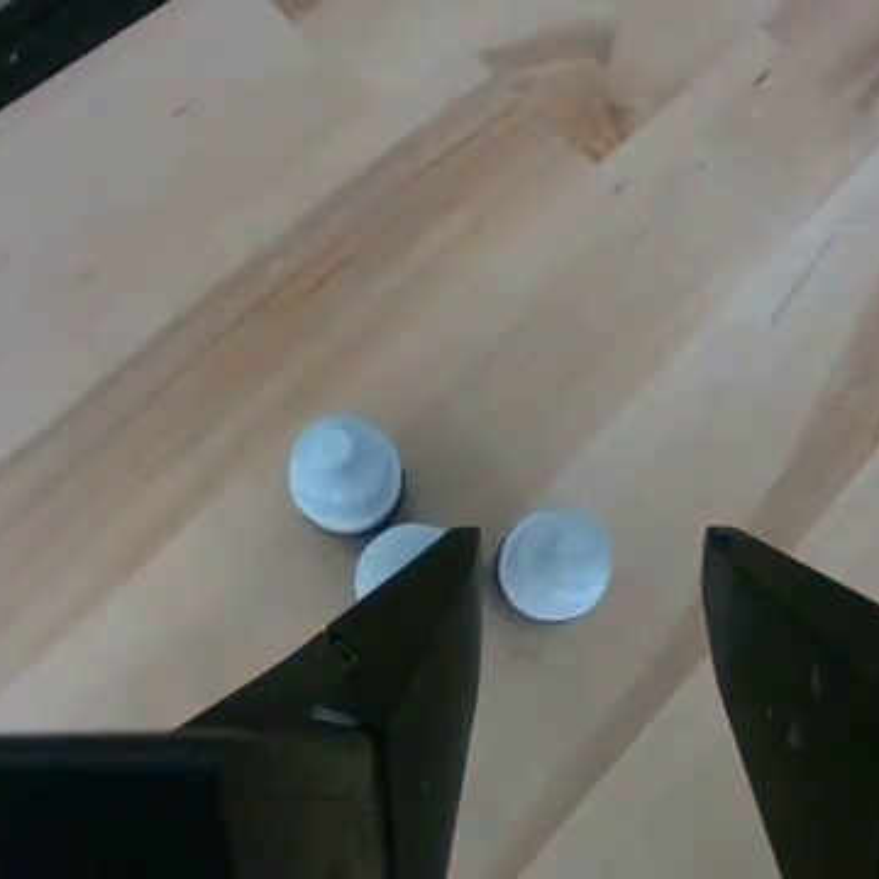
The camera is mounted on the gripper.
Q: The small bottle at (399,538) vs the white cap at (555,553), closer to tool tip?
[1] the white cap
[2] the small bottle
A: 1
